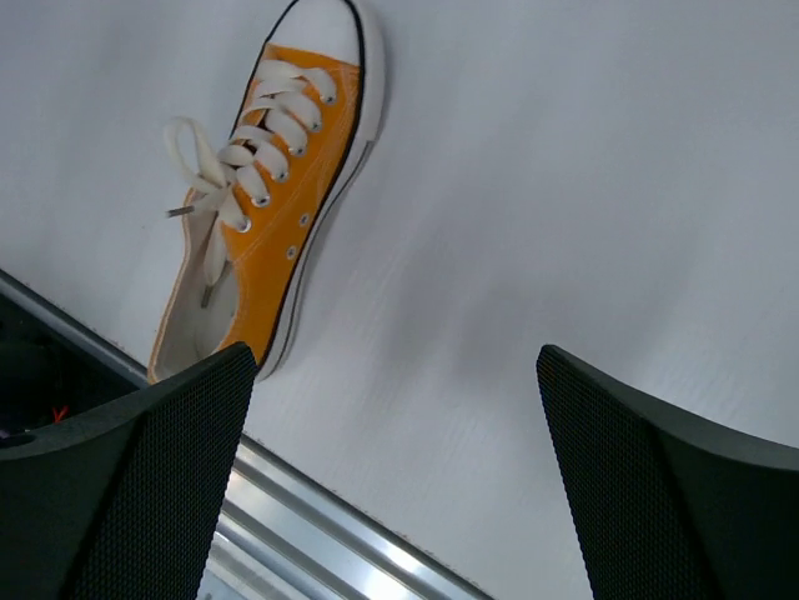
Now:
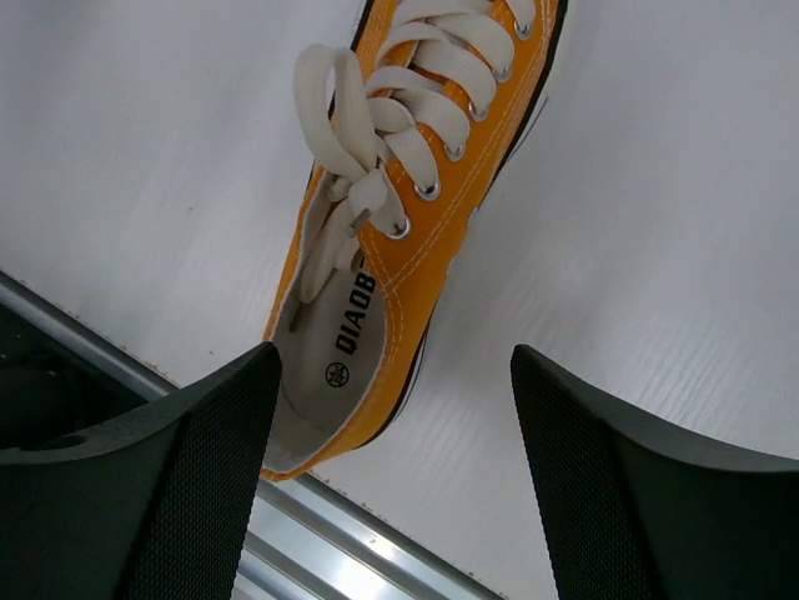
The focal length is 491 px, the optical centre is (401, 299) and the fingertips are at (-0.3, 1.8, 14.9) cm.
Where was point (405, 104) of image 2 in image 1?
[250, 148]
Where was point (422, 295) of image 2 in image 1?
[270, 271]
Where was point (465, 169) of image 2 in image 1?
[290, 188]
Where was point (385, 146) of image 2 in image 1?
[232, 174]
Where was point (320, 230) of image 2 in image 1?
[208, 232]
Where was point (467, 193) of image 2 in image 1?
[294, 203]
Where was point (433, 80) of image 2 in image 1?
[271, 133]
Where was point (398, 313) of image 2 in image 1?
[244, 280]
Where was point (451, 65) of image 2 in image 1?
[277, 123]
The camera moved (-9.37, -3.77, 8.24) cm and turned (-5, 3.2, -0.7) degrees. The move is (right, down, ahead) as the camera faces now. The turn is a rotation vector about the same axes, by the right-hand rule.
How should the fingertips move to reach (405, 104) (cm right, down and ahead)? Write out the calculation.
Match in image 1: (250, 148)
Lens distortion: small
With the camera's turn undone = (250, 148) rotated by (5, -3.2, 0.7) degrees = (216, 94)
Shift in x = 216 - 405 = -189 px
Pixels from centre = 216 - 401 = -185 px
Depth = (focal length × move right - pixels from centre × move ahead) / shift = (491 × (-9.37) - (-185) × 8.24) / (-189) = (-4600.67 - (-1524.4)) / (-189) = -3076.27 / (-189) = 16.3 cm
Right of the camera = (x - centre x) × depth / focal length = (405 - 401) × 16.3 / 491 = 0.1 cm
Down from the camera = (y - centre y) × depth / focal length = (104 - 299) × 16.3 / 491 = -6.5 cm
From the fingertips = (right, down, depth) - fingertips = (0.1, -6.5, 16.3) - (-0.3, 1.8, 14.9) = (0.4, -8.3, 1.4) cm
Between the fingers? no
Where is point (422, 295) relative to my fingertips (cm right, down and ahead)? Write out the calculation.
Match in image 1: (270, 271)
Lens distortion: small
With the camera's turn undone = (270, 271) rotated by (5, -3.2, 0.7) degrees = (239, 225)
Shift in x = 239 - 422 = -183 px
Pixels from centre = 239 - 401 = -162 px
Depth = (focal length × move right - pixels from centre × move ahead) / shift = (491 × (-9.37) - (-162) × 8.24) / (-183) = (-4600.67 - (-1334.88)) / (-183) = -3265.79 / (-183) = 17.8 cm
Right of the camera = (x - centre x) × depth / focal length = (422 - 401) × 17.8 / 491 = 0.8 cm
Down from the camera = (y - centre y) × depth / focal length = (295 - 299) × 17.8 / 491 = -0.1 cm
From the fingertips = (right, down, depth) - fingertips = (0.8, -0.1, 17.8) - (-0.3, 1.8, 14.9) = (1.1, -1.9, 2.9) cm
Between the fingers? no
